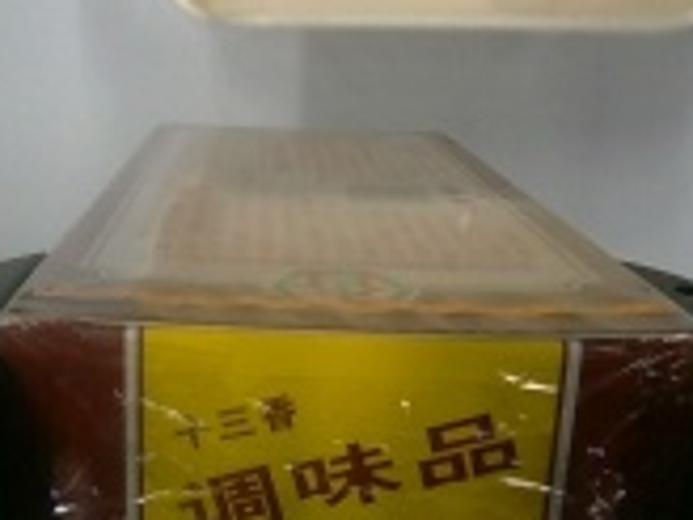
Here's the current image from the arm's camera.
camera range to point column 483, row 327 = 3 inches
point column 564, row 276 to point column 82, row 293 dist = 2 inches
direct distance point column 483, row 327–point column 226, row 260 = 1 inch
camera depth of point column 652, row 450 = 3 inches
distance camera to point column 686, row 433 = 3 inches
depth reading for point column 226, row 260 = 4 inches
point column 564, row 276 distance from lens = 4 inches
